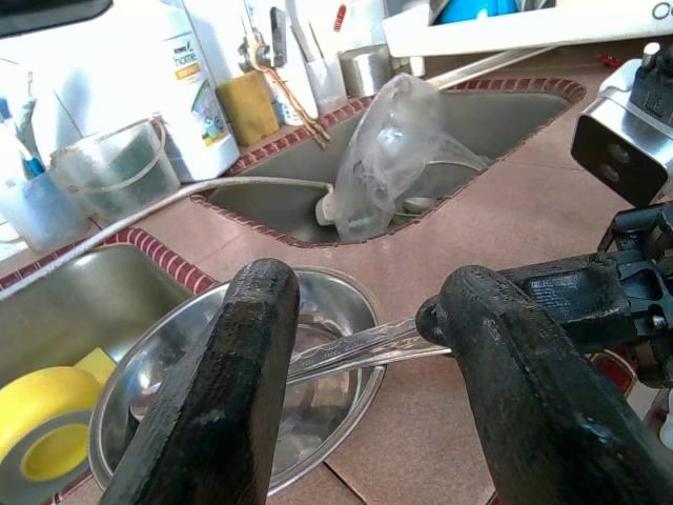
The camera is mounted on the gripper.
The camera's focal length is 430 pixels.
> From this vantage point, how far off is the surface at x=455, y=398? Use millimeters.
179mm
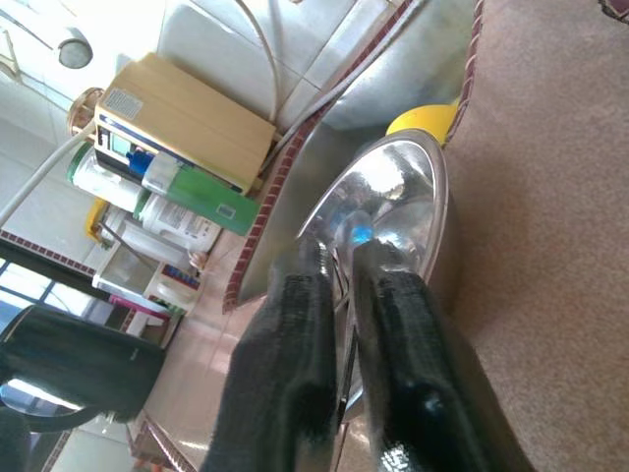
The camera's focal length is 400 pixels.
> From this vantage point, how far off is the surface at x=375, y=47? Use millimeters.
453mm
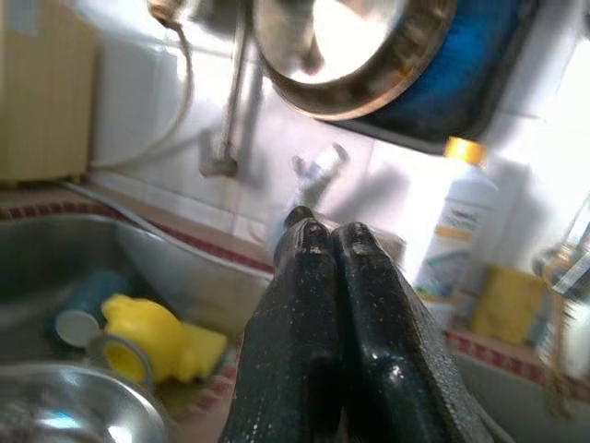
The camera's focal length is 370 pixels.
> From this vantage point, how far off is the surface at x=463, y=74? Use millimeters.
410mm
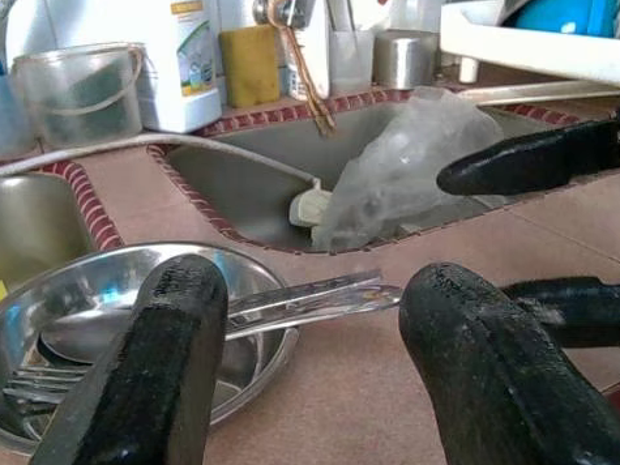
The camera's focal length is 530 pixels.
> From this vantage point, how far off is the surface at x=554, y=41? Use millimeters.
556mm
